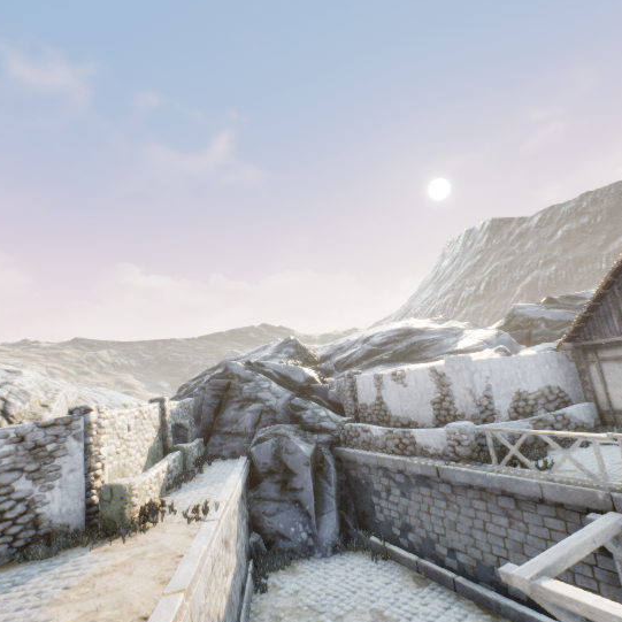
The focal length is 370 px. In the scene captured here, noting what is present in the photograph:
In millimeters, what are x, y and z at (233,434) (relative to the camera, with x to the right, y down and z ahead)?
(-3831, 6114, 18032)

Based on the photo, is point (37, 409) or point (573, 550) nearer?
point (573, 550)

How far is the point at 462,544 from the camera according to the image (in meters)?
10.7

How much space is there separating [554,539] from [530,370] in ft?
19.5

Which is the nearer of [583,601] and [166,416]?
[583,601]

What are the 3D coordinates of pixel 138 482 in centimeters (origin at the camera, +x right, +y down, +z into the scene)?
(-493, 491, 1033)

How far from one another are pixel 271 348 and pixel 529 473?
19786mm

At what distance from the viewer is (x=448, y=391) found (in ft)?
41.6

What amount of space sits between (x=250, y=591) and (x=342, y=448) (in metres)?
6.24

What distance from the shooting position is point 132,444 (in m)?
12.3

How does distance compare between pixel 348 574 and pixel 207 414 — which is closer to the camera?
pixel 348 574

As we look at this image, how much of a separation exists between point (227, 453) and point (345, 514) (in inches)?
242

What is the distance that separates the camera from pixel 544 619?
859cm

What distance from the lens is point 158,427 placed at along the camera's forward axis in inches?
587

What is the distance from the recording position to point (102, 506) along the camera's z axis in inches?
357

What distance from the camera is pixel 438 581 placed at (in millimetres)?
11051

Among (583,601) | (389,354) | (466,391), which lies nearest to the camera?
(583,601)

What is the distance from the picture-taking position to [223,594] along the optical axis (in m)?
8.35

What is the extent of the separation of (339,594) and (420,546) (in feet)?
9.67

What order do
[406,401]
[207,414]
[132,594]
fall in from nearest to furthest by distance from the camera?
1. [132,594]
2. [406,401]
3. [207,414]

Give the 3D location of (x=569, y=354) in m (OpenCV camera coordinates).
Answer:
(9.62, 1.67, 14.09)

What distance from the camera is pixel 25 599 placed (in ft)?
20.7

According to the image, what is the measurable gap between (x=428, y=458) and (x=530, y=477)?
3.50 m
